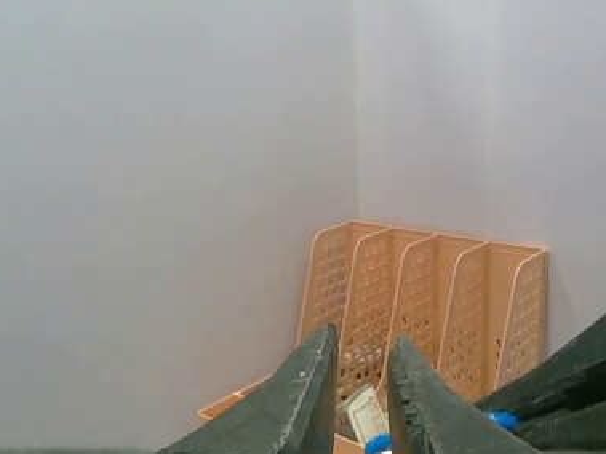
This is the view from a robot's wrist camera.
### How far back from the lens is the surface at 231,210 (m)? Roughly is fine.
0.83 m.

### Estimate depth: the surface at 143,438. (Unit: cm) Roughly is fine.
Close to 77 cm.

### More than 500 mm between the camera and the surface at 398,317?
Yep

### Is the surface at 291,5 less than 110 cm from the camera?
Yep

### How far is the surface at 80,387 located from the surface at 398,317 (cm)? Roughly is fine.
Around 39 cm.

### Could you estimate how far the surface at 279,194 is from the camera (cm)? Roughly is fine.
It's about 88 cm away.

